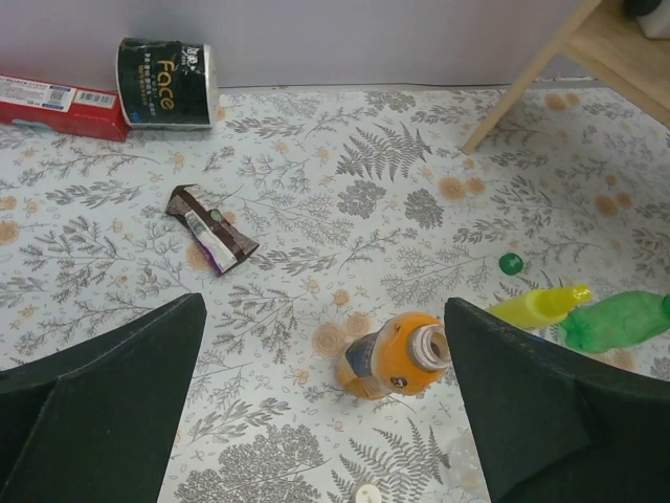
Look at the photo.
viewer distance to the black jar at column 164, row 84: 47.0 cm
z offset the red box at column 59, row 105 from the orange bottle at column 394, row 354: 17.9 cm
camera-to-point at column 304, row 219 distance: 53.7 cm
